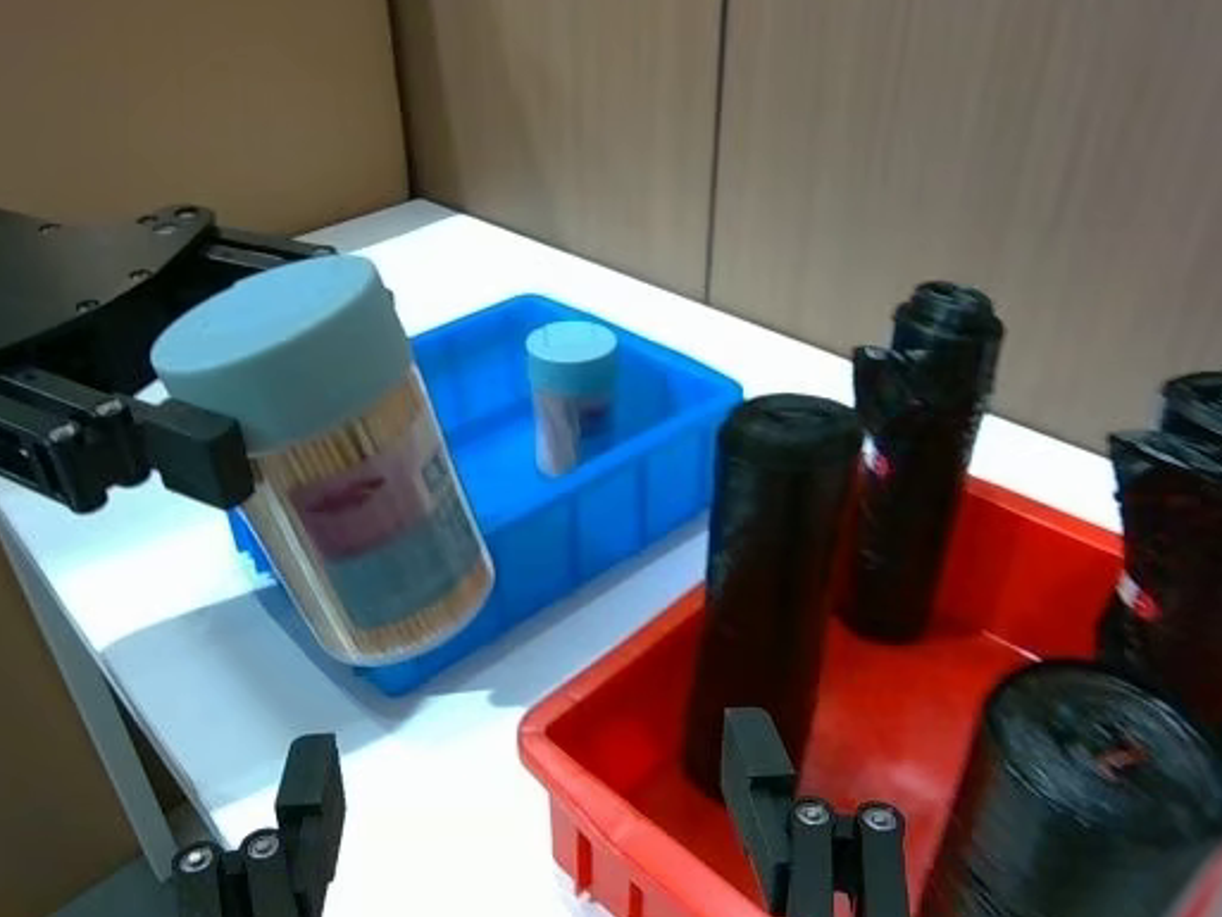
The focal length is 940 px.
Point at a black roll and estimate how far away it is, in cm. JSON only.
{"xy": [787, 448], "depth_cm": 27.4}
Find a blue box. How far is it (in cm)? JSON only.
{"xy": [553, 532], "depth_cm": 43.2}
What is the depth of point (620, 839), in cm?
27.8
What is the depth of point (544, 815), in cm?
36.4
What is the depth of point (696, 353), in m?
0.677
